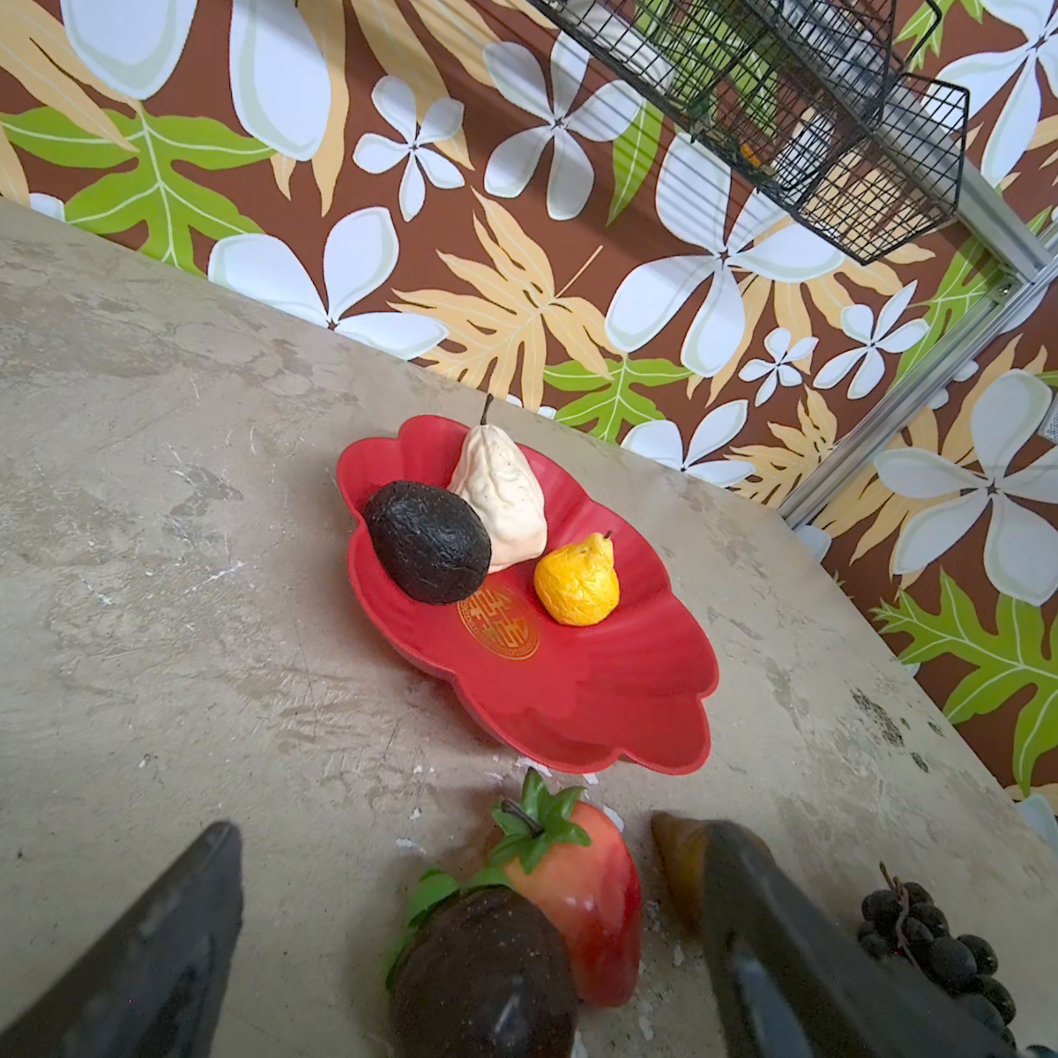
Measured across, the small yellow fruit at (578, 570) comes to 51 mm.
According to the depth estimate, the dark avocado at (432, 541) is 319 mm from the camera.
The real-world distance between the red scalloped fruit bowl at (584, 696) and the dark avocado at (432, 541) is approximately 136 mm.
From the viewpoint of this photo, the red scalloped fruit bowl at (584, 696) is 365 mm away.
